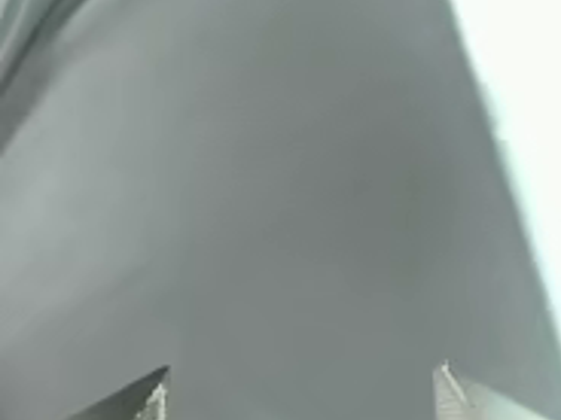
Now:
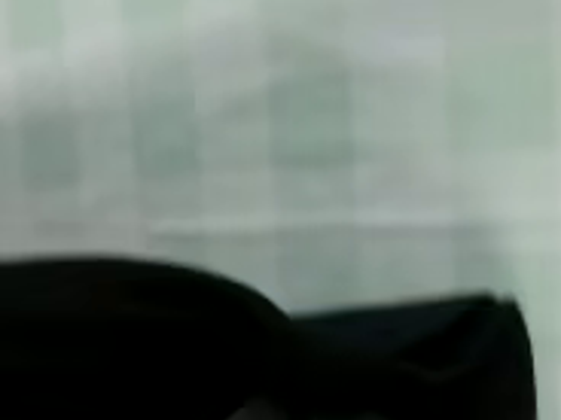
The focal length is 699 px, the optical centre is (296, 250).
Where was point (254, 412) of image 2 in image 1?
on the gripper
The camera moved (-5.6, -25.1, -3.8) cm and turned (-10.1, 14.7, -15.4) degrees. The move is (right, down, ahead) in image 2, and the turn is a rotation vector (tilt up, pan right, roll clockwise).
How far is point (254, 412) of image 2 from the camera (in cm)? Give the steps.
In image 1: it moves with the camera, so can't triangulate
Estimated depth ≈ 15.9 cm
